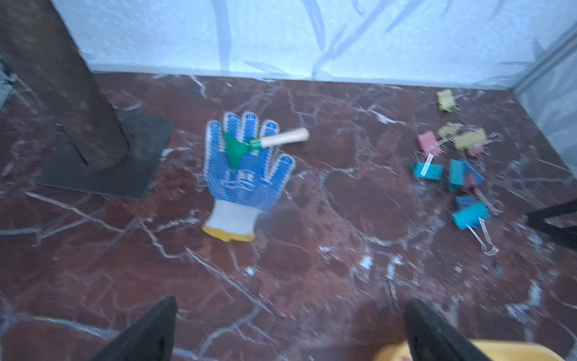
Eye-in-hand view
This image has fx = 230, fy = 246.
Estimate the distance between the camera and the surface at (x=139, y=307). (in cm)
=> around 28.0 centimeters
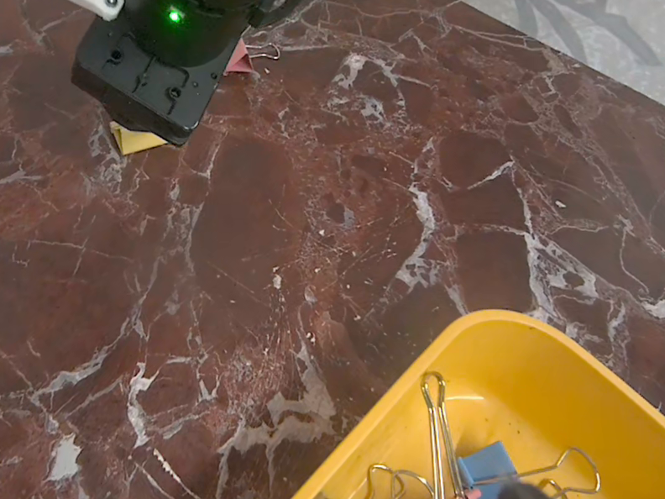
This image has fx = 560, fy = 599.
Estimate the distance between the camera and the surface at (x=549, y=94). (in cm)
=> around 56.4 centimeters
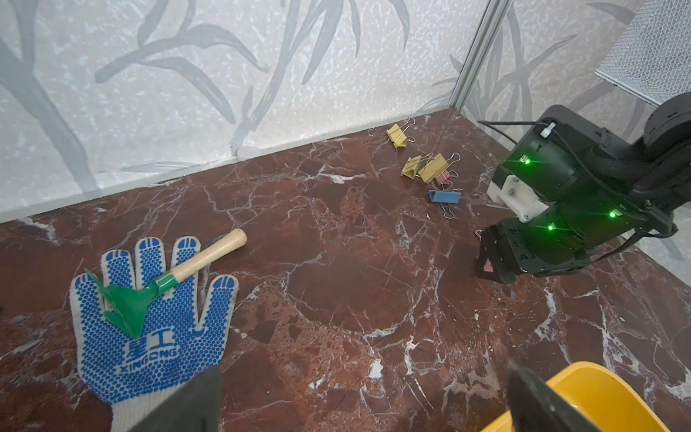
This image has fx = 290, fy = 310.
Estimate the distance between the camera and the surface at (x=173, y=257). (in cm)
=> around 36.5 centimeters
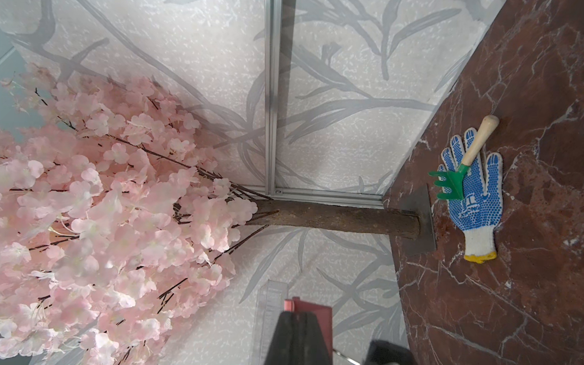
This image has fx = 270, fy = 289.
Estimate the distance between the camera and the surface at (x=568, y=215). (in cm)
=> around 31.6 centimeters
